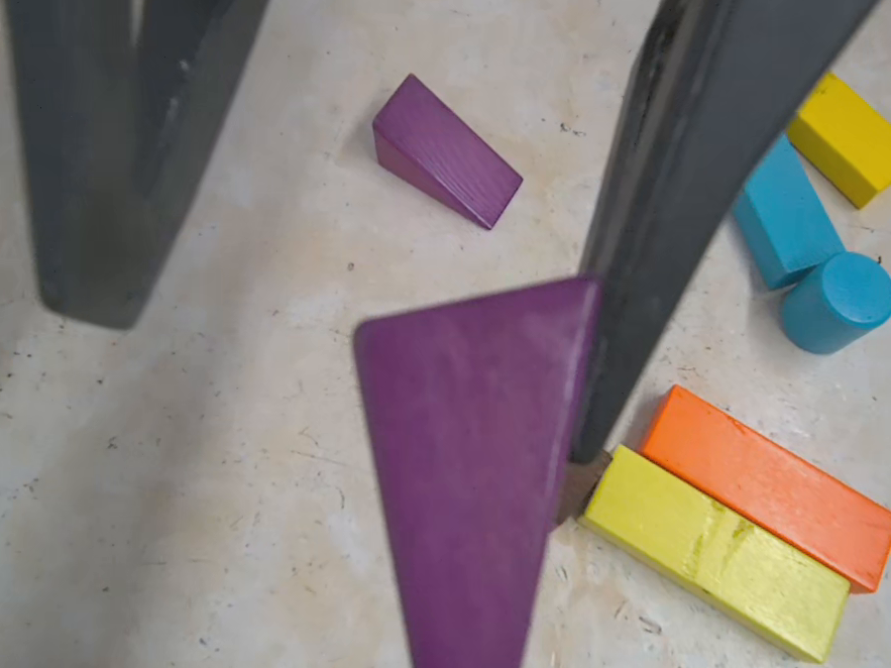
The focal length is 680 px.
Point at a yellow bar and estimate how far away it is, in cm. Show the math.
Position in the image: (669, 522)
Opposite edges: (697, 592), (742, 518)
Span in pixels = √((742 − 697)² + (592 − 518)²) = 87 px
Actual span ≈ 2.8 cm
Distance = focal length × actual span / span in pixels = 680 × 2.8 / 87 = 21.9 cm
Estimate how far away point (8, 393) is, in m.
0.254
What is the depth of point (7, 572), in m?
0.233
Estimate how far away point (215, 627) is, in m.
0.229
